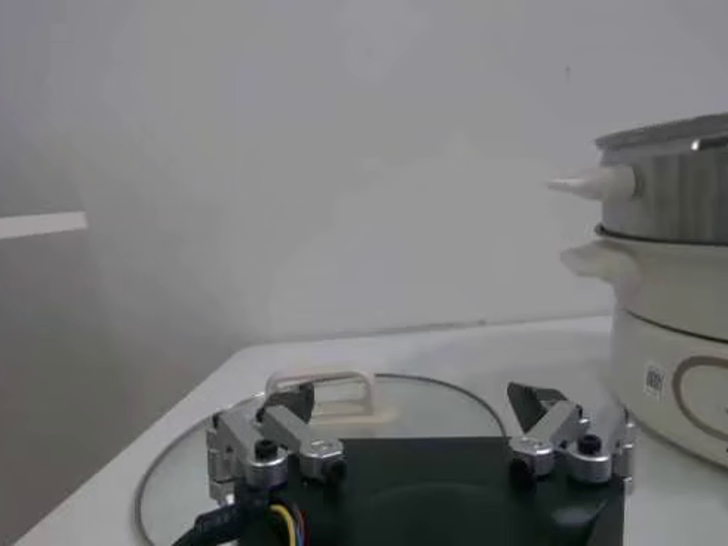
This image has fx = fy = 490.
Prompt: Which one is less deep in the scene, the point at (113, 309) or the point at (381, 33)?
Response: The point at (381, 33), by the look of it.

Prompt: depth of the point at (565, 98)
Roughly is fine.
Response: 62 centimetres.

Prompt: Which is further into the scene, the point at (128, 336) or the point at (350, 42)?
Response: The point at (128, 336), it's more distant.

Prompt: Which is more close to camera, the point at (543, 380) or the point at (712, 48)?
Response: It's the point at (543, 380).

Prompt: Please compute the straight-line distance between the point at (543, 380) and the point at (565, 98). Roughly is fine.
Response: It comes to 37 centimetres.

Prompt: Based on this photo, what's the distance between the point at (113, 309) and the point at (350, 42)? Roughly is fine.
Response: I'd say 53 centimetres.

